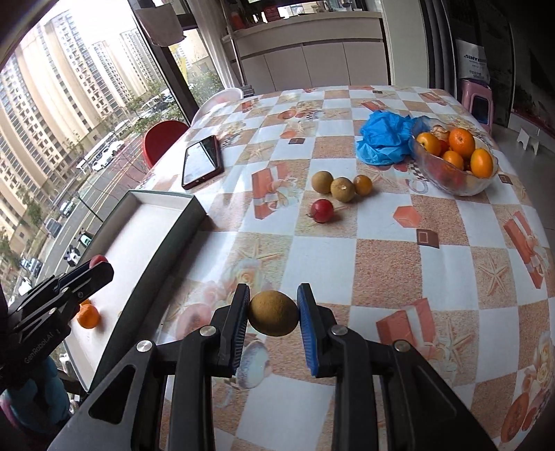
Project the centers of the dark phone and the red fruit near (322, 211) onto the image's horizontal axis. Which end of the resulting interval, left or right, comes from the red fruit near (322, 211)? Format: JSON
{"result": "right"}
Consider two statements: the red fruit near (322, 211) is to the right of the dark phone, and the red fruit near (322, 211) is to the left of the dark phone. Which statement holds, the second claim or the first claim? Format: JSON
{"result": "the first claim"}
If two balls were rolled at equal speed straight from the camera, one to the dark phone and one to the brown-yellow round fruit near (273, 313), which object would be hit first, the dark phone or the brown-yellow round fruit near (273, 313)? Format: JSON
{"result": "the brown-yellow round fruit"}
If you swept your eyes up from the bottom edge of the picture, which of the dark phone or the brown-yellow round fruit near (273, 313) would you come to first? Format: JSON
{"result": "the brown-yellow round fruit"}
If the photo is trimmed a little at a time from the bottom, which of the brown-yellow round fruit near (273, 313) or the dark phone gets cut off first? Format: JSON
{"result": "the brown-yellow round fruit"}
